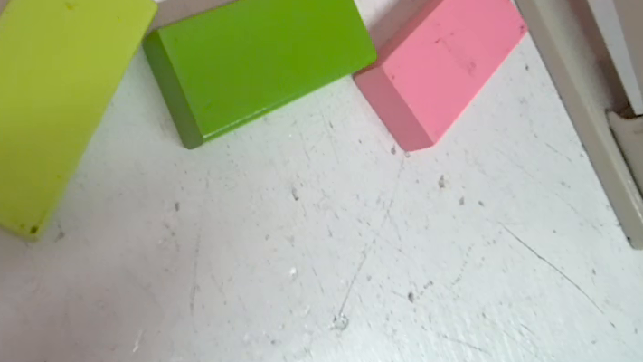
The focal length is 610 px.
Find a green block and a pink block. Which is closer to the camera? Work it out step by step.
Green block: pixel (261, 53), depth ≈ 15.9 cm
Pink block: pixel (438, 53), depth ≈ 18.5 cm
Compare the depths: 15.9 < 18.5
Closer to the camera: green block
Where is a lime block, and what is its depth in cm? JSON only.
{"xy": [31, 87], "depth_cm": 13.3}
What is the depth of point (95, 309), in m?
0.143
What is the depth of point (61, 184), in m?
0.132
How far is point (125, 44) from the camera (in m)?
0.143
